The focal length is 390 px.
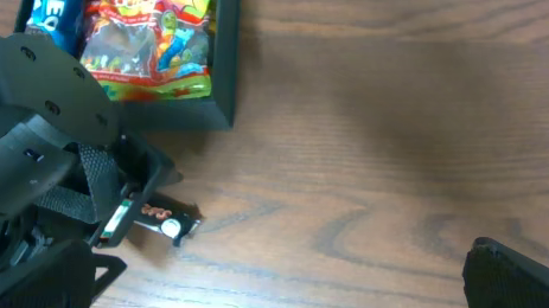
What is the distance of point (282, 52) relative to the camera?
407 millimetres

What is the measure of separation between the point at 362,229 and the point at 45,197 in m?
0.26

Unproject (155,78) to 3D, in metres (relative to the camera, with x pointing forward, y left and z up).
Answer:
(0.325, 0.101, 0.064)

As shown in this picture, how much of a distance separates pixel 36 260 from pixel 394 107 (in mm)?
353

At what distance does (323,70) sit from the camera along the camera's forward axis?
39.8 cm

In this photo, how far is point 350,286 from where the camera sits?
348mm

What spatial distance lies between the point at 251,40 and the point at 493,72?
0.25 metres

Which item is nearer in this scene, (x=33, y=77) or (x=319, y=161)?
(x=33, y=77)

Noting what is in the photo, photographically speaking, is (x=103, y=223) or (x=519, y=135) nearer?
(x=103, y=223)

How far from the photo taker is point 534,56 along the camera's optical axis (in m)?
0.39

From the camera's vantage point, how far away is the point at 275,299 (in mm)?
350

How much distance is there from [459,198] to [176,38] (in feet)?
0.97

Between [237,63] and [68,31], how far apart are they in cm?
16.4

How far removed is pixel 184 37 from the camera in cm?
33.9

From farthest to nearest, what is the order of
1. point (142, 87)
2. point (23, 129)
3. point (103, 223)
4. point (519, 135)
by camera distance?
point (519, 135)
point (142, 87)
point (103, 223)
point (23, 129)

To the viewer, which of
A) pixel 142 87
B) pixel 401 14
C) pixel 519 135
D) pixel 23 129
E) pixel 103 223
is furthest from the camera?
pixel 401 14

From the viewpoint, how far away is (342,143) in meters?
0.38

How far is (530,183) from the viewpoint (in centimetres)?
35.7

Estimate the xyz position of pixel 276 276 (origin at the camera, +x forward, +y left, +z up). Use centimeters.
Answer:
(35.5, -0.2, -11.0)

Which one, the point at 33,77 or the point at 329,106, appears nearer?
the point at 33,77

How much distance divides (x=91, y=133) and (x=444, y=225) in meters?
0.31

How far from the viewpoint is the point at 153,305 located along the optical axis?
0.36 metres

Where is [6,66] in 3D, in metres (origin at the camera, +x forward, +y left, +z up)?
(0.134, 0.095, 0.031)
